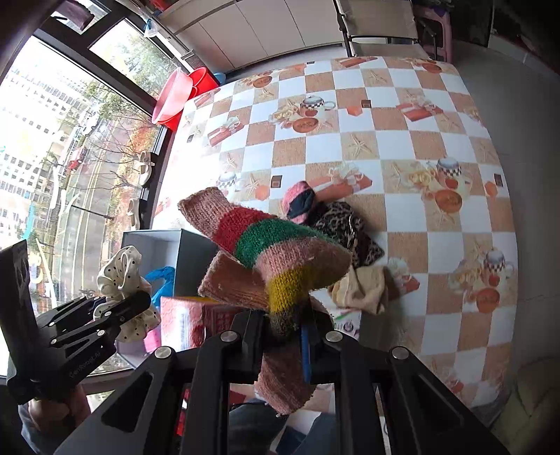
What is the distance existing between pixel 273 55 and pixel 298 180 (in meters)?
1.491

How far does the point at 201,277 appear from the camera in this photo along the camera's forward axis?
0.348m

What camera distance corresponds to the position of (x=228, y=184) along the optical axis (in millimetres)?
415

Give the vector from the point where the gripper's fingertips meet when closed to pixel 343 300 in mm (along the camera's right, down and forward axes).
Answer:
(75, 39, 125)

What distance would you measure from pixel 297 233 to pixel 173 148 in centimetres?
58.6

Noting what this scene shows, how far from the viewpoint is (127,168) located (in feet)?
3.628

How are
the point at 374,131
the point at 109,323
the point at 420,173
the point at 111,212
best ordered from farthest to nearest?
1. the point at 111,212
2. the point at 374,131
3. the point at 420,173
4. the point at 109,323

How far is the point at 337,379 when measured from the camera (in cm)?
6.0

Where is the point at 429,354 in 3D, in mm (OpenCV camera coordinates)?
(221, 172, 233)

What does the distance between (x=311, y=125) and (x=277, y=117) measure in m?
0.084

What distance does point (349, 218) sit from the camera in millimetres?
290

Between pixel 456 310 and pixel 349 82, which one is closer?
pixel 456 310

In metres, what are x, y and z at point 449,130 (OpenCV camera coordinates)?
(0.313, -0.203, 0.273)

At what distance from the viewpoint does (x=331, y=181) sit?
342mm

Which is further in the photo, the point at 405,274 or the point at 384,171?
the point at 384,171

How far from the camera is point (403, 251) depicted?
0.282m

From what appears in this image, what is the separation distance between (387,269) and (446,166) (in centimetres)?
20.8

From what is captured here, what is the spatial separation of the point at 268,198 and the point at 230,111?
28.2 cm

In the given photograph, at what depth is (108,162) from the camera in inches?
38.33

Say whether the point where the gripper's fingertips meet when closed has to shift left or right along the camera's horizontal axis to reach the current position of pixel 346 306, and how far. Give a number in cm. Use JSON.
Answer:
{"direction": "right", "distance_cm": 7.8}

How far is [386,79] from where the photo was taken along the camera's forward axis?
33.0 cm

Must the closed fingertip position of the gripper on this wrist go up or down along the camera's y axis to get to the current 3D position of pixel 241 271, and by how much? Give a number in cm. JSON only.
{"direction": "up", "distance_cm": 2.2}

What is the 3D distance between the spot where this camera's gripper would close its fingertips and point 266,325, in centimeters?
4.1

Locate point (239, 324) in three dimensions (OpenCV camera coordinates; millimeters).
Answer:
(-18, 36, 85)

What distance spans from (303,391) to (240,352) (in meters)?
0.051

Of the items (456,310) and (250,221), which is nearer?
(250,221)

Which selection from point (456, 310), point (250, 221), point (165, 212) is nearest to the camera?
point (250, 221)
